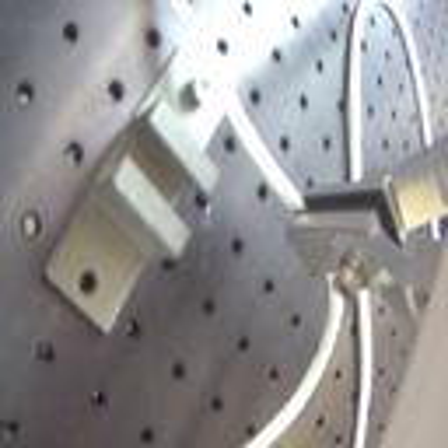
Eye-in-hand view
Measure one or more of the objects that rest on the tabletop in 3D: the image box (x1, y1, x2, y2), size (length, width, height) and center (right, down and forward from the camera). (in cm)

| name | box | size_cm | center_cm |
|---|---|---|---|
| metal bracket | [46, 49, 224, 332] | [9.0, 3.1, 2.9] | [-2.5, -1.3, 13.1] |

